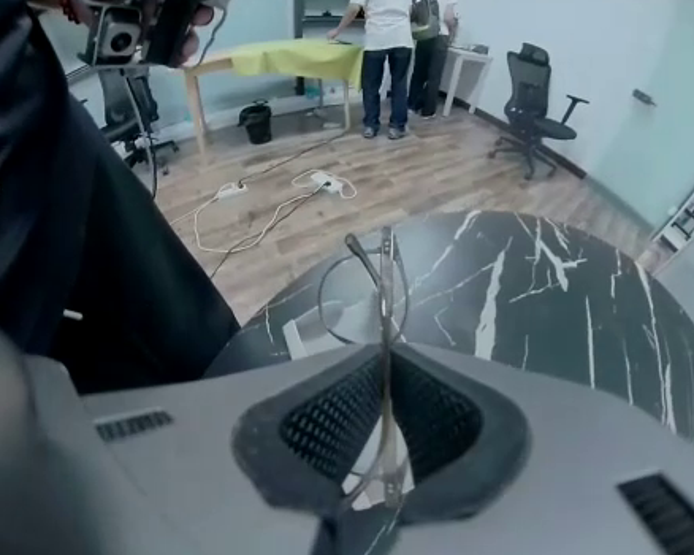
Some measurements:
> Point to a yellow-green table, then give the depth in feet.
(285, 57), 4 ft
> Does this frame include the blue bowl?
nope
